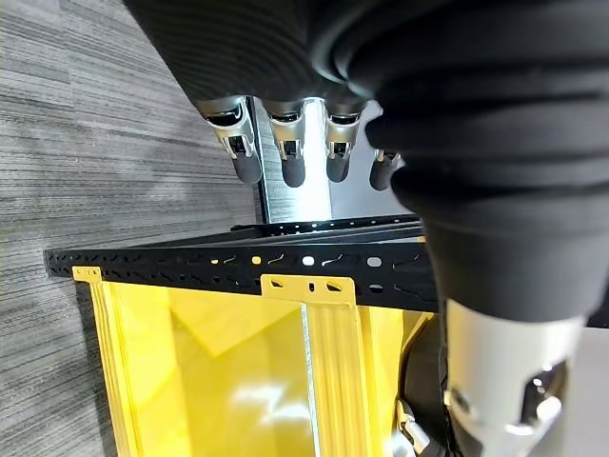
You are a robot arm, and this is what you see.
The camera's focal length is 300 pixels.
1. Does the surface at x=434, y=207 fall at a range of less than 0.03 m from the camera?
No
2. i need the depth for the surface at x=417, y=422
Answer in m. Just the number.
0.223
3. Say which is nearer to the lens: the surface at x=33, y=99 or the surface at x=290, y=69.
surface at x=290, y=69
4. Depth check: which is nearer the camera, the surface at x=15, y=297 or the surface at x=471, y=84?
surface at x=471, y=84
5. Compute the depth of the surface at x=537, y=272 in camera coordinates. Answer in m. Just the number.
0.052
